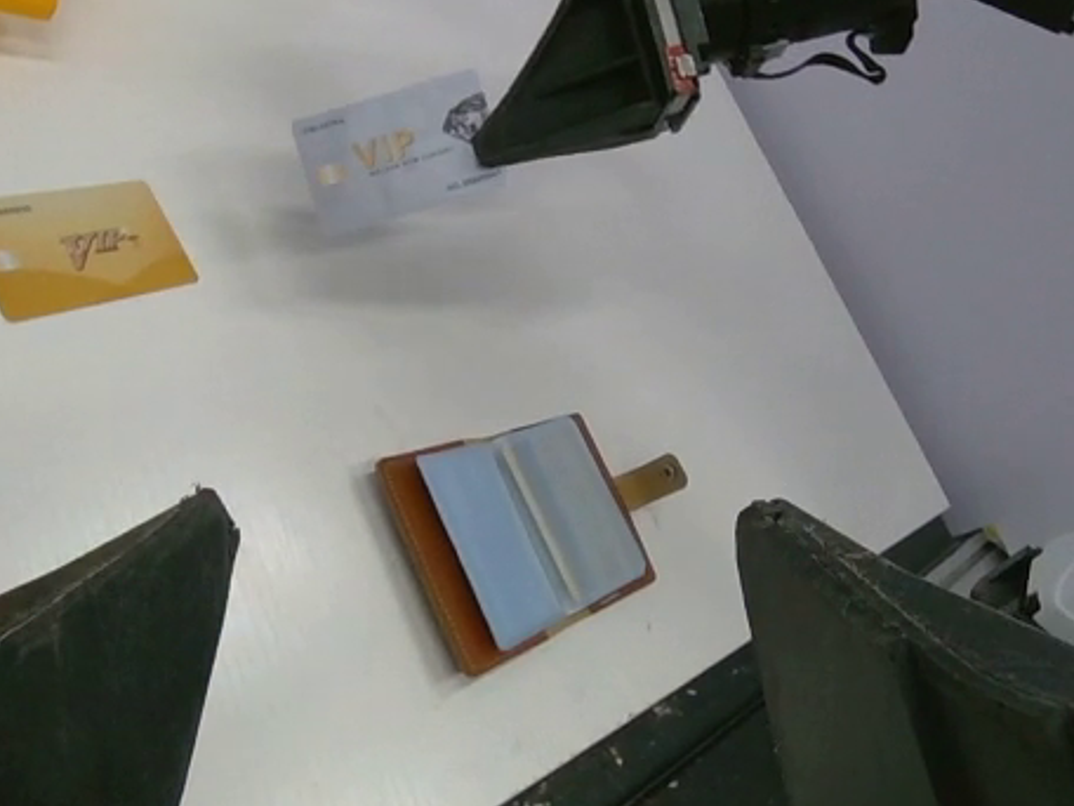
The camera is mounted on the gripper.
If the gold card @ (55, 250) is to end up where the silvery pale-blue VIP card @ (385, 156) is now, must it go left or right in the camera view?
Right
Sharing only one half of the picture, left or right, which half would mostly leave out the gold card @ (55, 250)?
Right
